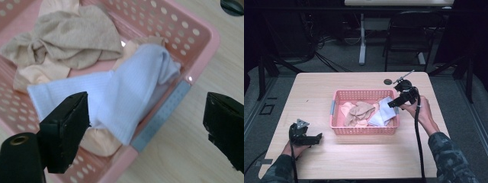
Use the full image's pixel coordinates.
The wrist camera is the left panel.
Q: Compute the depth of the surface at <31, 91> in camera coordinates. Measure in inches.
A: Roughly 7.5 in.
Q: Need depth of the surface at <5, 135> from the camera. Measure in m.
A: Its depth is about 0.245 m.
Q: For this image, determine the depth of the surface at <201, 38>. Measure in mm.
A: It's roughly 182 mm from the lens.
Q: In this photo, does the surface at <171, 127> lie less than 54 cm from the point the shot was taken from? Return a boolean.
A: true
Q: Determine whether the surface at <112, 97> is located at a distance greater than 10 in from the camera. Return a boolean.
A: false
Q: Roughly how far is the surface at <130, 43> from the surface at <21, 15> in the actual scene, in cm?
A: roughly 19.3 cm
